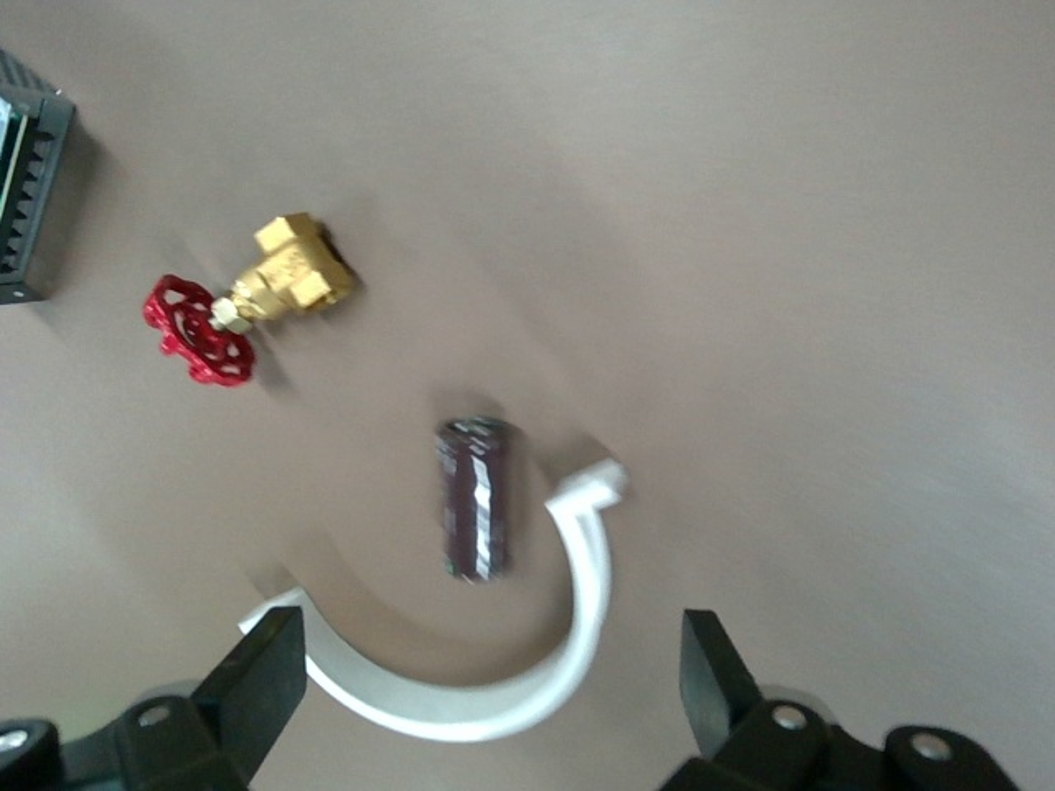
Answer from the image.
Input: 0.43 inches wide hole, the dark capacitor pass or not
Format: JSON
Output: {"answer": false}
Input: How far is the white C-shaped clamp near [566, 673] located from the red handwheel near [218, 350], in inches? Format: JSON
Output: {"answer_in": 7.7}
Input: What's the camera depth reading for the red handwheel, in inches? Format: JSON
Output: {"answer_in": 10.3}
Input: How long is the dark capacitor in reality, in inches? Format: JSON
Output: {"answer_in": 2.6}
